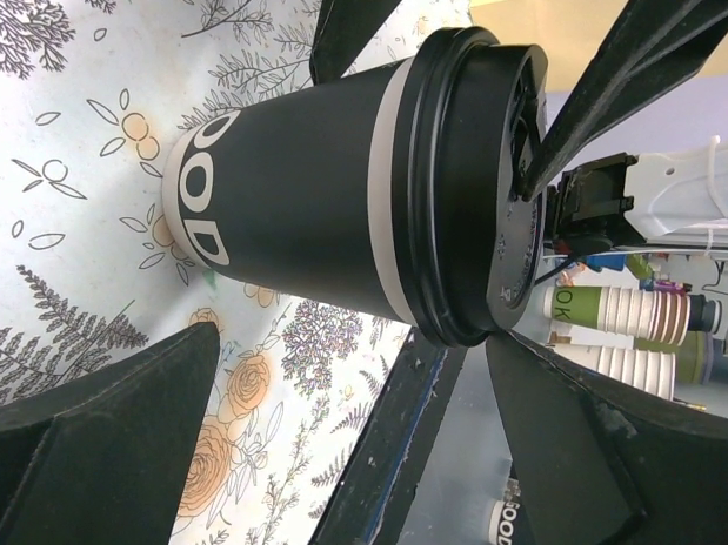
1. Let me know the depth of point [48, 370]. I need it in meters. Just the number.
0.137
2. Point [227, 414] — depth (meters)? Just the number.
0.202
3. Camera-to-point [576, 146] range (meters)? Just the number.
0.135
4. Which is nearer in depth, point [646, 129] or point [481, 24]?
point [481, 24]
